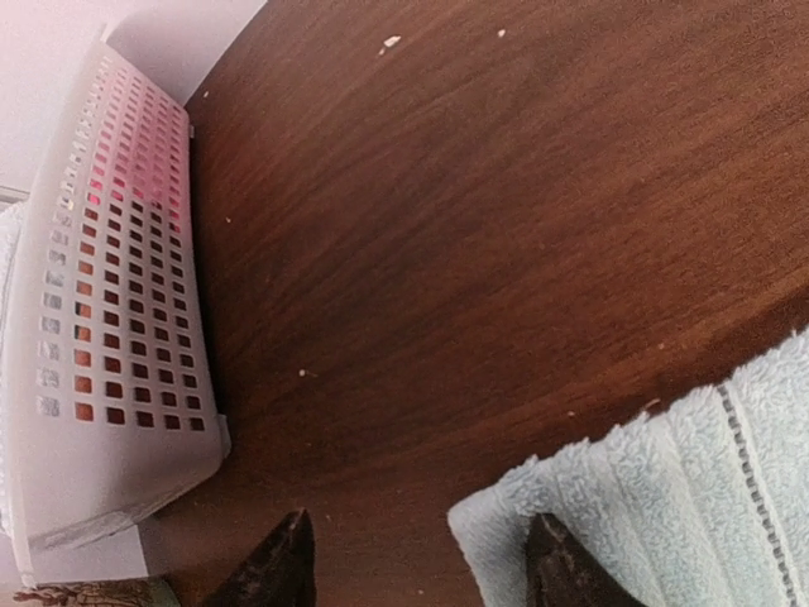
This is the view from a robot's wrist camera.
distance, fingertips to the towel @ [687, 502]: 6.2 centimeters
L/R of the basket @ [114, 426] w.r.t. gripper: Left
gripper advance needed to reach the basket @ [114, 426]: 3.4 centimeters
